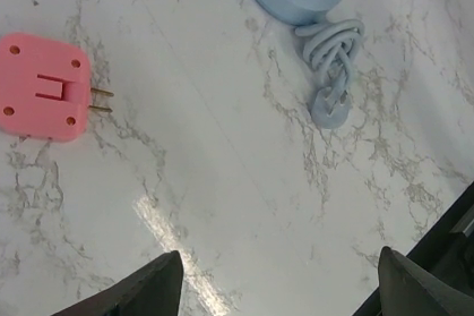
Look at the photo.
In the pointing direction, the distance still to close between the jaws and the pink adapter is 16.0 centimetres.
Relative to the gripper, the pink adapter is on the left.
